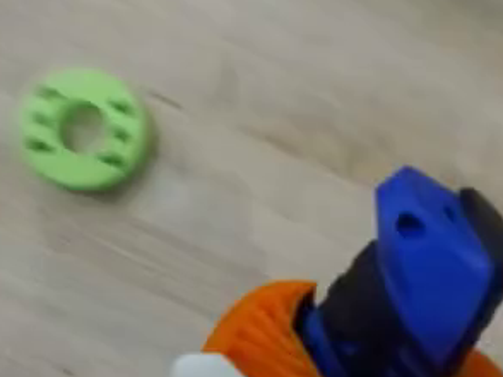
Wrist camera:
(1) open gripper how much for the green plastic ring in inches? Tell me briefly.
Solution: Something like 3.8 inches.
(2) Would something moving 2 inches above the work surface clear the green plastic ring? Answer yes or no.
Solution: Yes.
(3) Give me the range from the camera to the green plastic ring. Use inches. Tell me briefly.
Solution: Roughly 18.2 inches.
